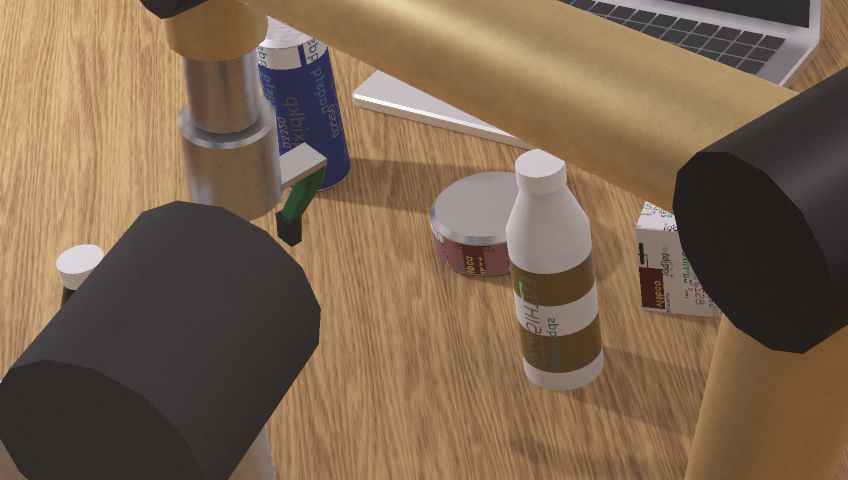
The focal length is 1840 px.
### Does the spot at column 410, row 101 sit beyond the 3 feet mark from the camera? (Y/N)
Y

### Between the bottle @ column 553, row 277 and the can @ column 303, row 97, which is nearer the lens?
bottle

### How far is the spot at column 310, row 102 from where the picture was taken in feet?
4

